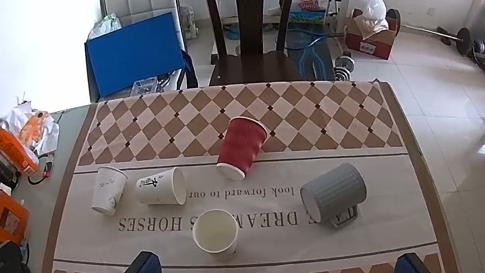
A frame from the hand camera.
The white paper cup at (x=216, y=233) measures 7.8cm across.
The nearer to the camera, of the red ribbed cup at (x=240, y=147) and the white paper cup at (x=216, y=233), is the white paper cup.
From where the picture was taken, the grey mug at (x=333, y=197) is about 49.5cm away.
